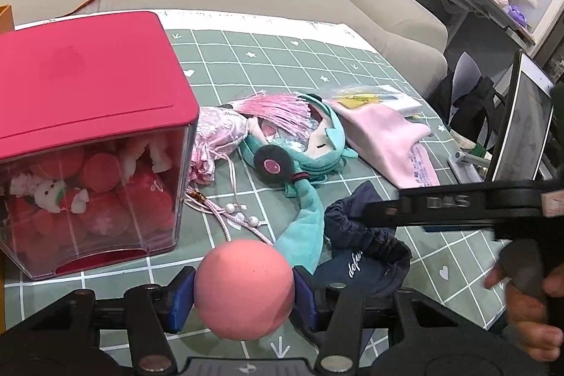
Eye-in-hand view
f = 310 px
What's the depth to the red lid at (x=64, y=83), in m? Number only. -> 0.111
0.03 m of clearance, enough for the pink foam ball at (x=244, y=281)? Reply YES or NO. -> NO.
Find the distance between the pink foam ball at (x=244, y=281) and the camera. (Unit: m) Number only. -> 0.116
